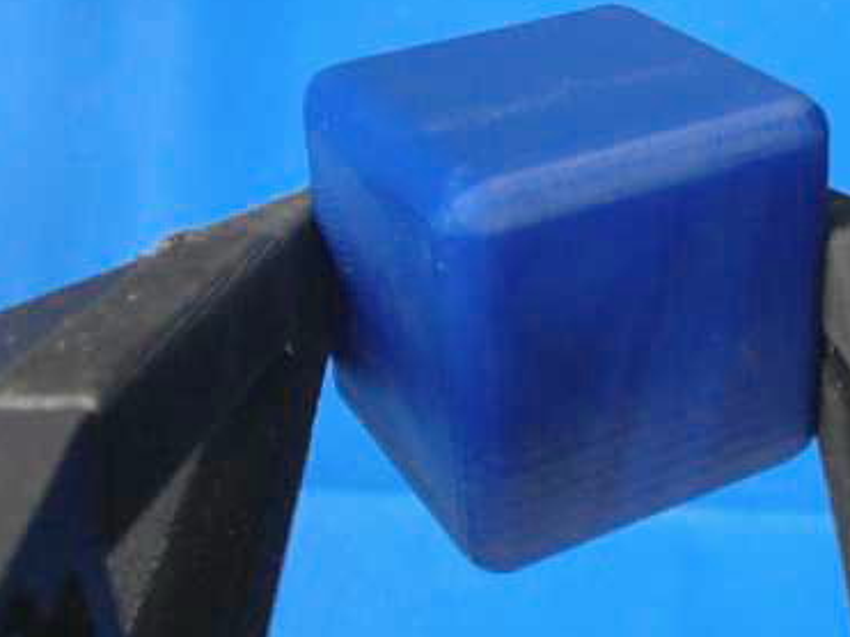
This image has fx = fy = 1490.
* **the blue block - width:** 4.7 centimetres
